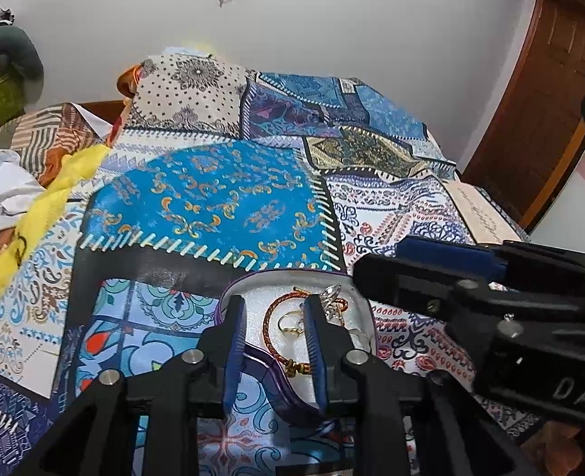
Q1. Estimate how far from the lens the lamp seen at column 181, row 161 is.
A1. Not found

Q2. Which one is closer to the lens, the patchwork bedspread seen at column 207, row 195 or the spot at column 370, row 288, in this image?
A2. The spot at column 370, row 288

